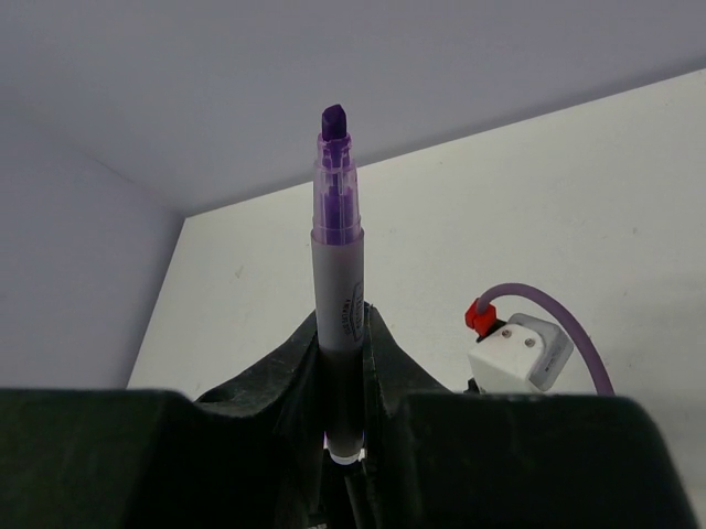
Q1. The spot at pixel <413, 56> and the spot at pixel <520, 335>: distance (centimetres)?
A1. 42 centimetres.

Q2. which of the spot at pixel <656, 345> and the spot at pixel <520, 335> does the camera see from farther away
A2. The spot at pixel <656, 345>.

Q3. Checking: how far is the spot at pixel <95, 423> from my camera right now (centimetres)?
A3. 3 centimetres.

